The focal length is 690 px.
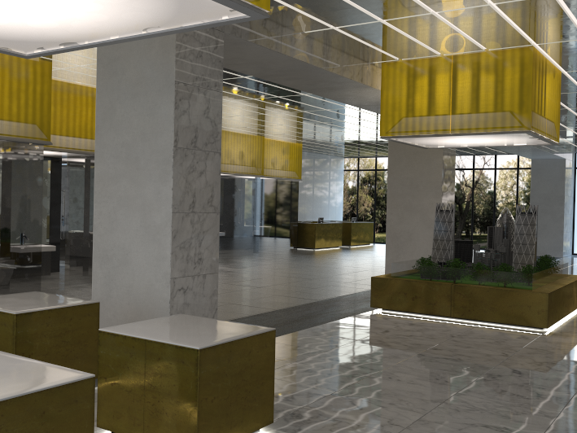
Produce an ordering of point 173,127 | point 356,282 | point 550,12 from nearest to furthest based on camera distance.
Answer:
point 173,127, point 550,12, point 356,282

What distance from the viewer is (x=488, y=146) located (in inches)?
775

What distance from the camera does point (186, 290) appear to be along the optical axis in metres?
10.9

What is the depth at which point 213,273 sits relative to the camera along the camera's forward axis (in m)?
11.6

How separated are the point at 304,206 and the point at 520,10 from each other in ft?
109

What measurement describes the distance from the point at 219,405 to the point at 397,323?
978cm

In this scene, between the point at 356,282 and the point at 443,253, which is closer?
the point at 443,253

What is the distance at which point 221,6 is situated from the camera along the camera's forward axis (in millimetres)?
5770

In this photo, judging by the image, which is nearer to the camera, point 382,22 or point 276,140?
point 382,22

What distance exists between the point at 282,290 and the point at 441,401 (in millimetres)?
11204

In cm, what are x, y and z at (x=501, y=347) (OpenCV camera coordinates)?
(373, 240, 1422)

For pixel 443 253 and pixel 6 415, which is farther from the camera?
pixel 443 253

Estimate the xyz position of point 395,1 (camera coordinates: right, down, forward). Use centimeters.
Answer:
(169, -352, 1219)

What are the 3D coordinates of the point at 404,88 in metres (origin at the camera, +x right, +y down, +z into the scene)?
(2.54, -2.94, 17.14)

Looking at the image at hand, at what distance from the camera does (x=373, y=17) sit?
13.2 m

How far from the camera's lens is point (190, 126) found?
10.8 meters

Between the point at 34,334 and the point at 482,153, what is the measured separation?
41416mm

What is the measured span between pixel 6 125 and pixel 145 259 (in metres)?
6.55

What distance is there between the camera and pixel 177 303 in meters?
10.7

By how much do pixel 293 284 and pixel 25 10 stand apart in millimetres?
17815

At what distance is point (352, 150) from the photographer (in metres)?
44.4

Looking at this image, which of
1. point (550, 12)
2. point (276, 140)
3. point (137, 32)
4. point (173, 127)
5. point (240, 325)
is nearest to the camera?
point (137, 32)

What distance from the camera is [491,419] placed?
934 centimetres
